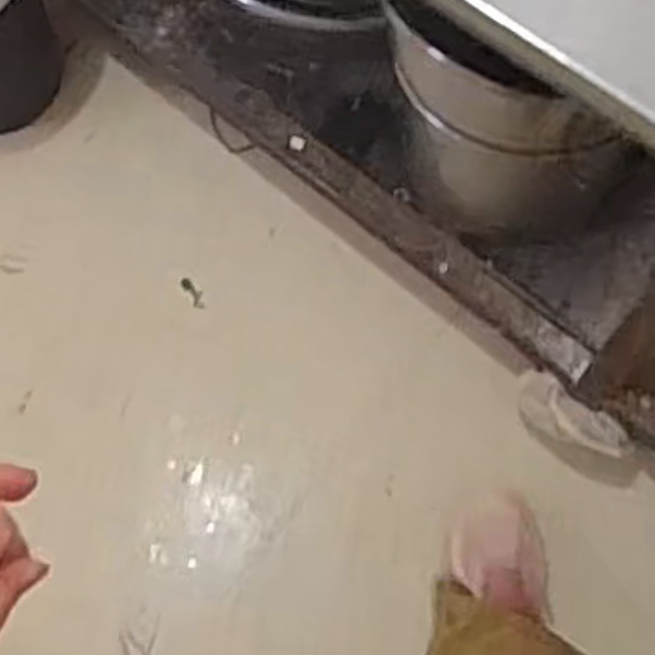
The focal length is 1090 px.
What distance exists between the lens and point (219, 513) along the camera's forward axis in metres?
1.441

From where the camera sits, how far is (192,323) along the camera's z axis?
1.498 meters

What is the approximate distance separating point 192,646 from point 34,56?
837 millimetres

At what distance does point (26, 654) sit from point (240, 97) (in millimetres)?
734

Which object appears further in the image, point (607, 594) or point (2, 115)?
point (2, 115)

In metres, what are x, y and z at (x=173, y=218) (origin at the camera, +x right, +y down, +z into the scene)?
(-0.218, -0.156, 1.533)

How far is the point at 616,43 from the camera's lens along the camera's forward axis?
759 mm

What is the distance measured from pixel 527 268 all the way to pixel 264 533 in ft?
1.560

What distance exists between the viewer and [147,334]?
150.0 cm

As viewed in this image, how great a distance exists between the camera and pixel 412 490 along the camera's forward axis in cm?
139.5

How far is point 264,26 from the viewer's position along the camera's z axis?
4.579 feet

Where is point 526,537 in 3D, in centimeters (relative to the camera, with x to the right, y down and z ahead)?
(22.9, 23.7, 131.1)

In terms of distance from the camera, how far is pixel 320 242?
4.894 feet

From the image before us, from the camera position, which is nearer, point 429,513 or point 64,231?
point 429,513

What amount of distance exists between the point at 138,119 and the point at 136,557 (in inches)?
24.30

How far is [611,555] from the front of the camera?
1.393 metres

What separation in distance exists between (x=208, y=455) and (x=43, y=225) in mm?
411

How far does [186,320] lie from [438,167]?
16.33 inches

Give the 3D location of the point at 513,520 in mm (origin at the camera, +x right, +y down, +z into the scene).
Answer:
(215, 219, 1313)

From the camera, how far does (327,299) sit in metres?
1.479
